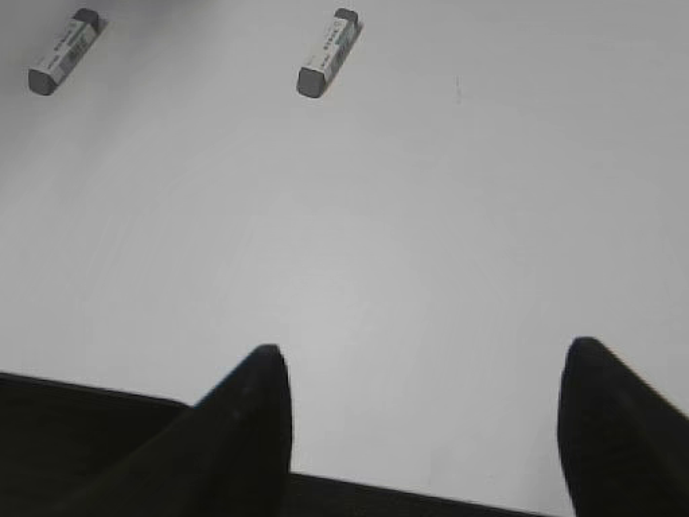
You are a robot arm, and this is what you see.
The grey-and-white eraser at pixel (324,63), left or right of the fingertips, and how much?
About 5.6 cm left.
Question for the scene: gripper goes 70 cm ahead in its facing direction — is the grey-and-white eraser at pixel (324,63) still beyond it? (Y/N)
N.
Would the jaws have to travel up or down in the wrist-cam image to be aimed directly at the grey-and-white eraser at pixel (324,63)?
Direction: up.
